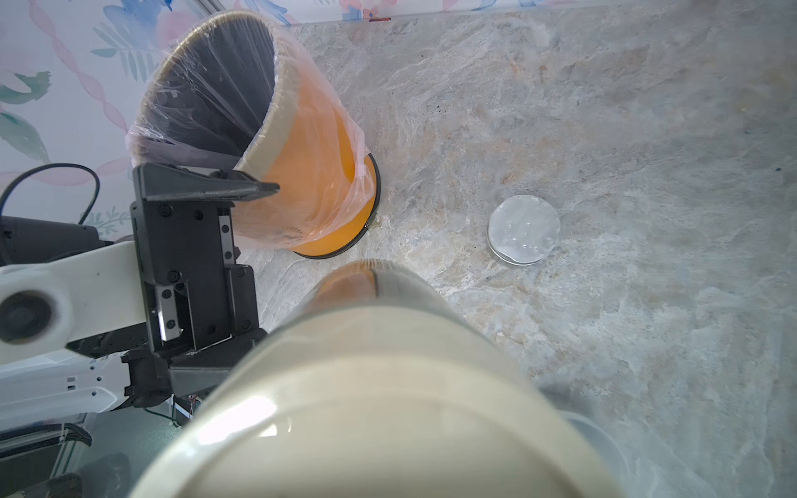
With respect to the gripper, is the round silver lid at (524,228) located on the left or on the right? Right
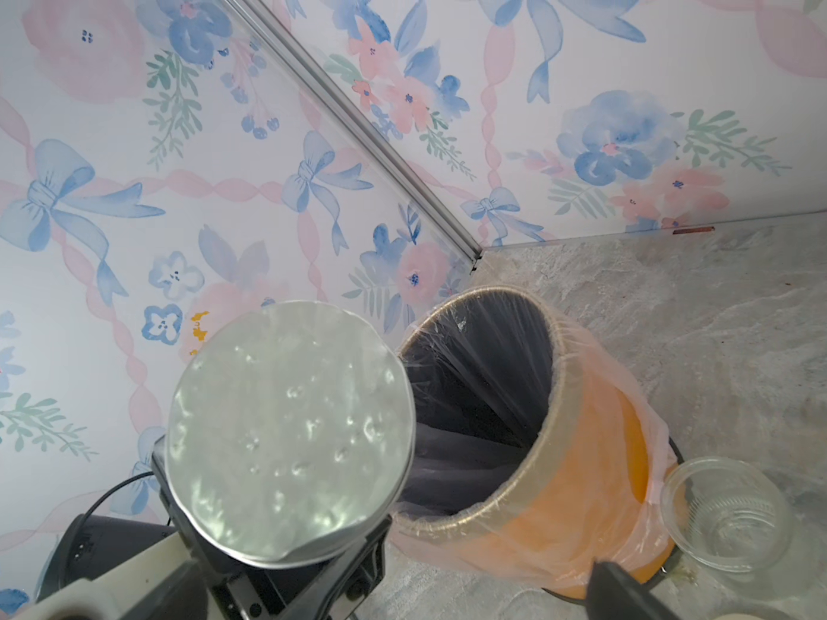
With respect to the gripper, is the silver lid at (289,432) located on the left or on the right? Left
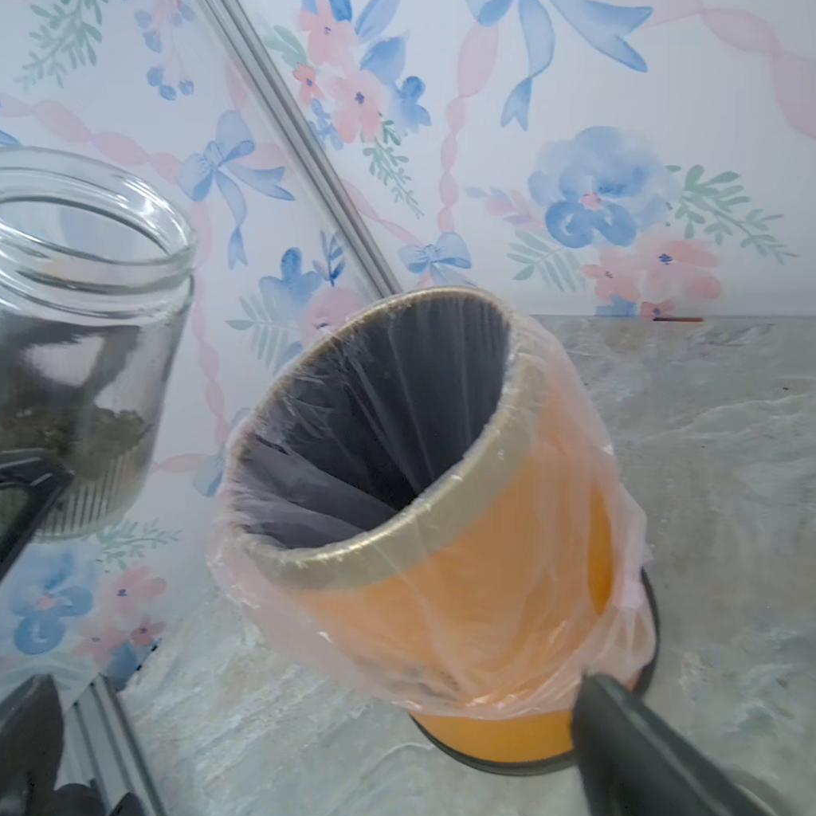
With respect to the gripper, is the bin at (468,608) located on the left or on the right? Right
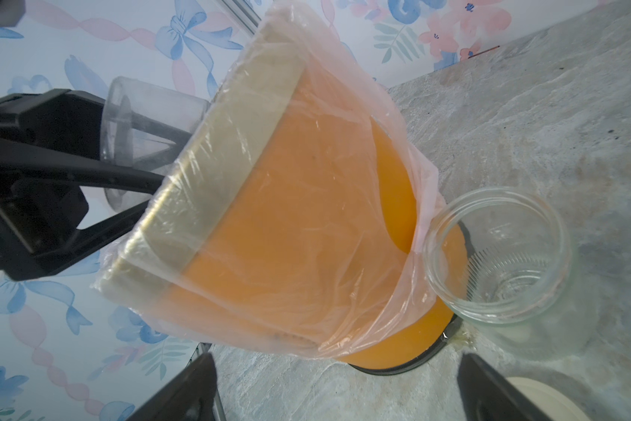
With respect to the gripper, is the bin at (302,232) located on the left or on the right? Left
